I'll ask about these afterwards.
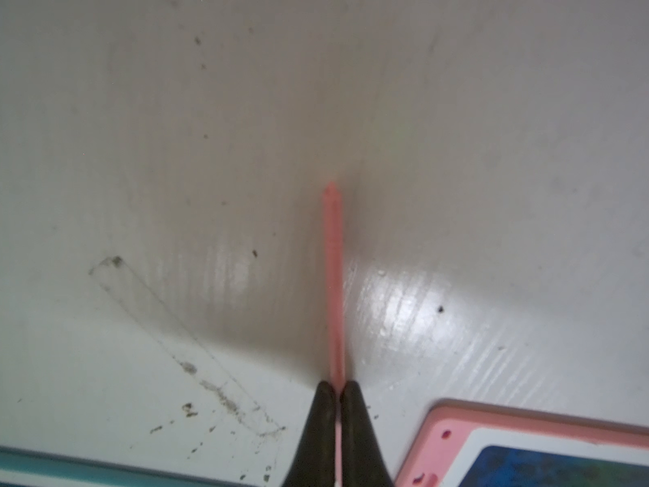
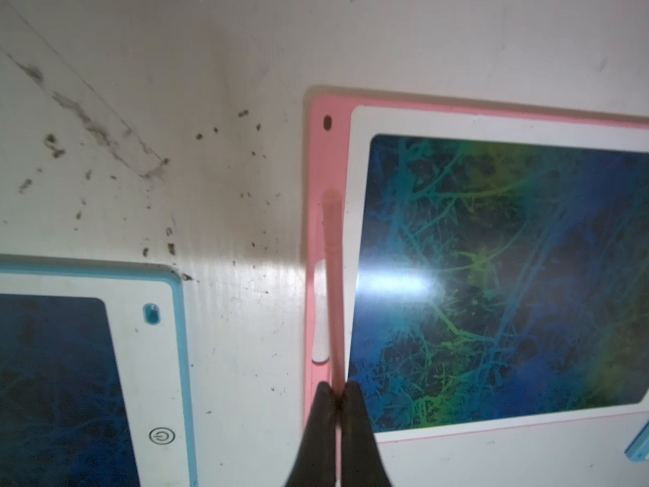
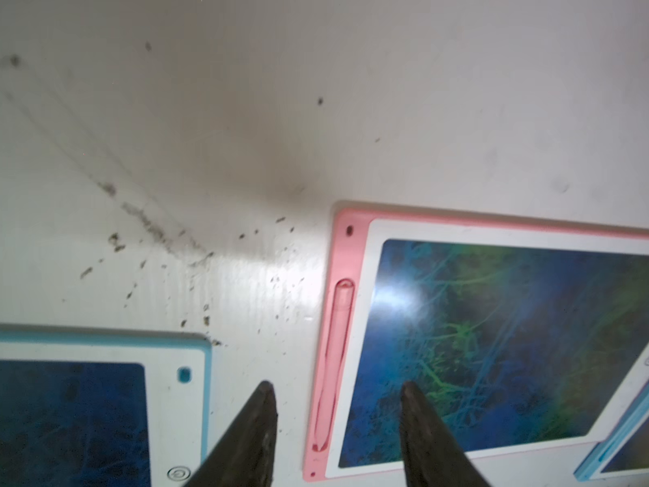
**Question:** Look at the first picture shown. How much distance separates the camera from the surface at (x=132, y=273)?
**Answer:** roughly 0.084 m

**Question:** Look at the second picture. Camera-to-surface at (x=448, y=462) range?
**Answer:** roughly 0.203 m

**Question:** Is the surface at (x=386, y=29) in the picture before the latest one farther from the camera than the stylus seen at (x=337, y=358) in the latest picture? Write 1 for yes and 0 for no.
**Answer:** 0

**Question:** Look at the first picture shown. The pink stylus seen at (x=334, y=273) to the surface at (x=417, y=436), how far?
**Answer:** roughly 0.082 m

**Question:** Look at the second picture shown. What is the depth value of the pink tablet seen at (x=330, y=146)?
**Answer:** roughly 0.107 m

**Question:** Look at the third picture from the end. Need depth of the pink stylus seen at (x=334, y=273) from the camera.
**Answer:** roughly 0.081 m

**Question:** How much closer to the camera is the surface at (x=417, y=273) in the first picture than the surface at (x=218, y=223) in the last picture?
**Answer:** 0.040 m

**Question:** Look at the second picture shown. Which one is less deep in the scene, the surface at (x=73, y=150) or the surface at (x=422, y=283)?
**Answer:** the surface at (x=73, y=150)

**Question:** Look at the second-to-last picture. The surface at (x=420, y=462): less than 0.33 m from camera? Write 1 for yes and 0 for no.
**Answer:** 1

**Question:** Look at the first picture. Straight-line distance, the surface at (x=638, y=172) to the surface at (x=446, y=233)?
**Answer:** roughly 0.050 m

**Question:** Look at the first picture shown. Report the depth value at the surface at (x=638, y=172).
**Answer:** roughly 0.066 m

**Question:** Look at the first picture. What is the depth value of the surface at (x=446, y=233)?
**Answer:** roughly 0.075 m

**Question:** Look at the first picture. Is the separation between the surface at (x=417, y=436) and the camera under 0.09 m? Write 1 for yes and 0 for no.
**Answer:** 0

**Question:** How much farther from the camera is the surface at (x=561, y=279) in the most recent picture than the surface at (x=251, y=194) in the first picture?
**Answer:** 0.084 m

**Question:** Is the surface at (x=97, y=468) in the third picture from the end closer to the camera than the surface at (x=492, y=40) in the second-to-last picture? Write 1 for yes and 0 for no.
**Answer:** 0

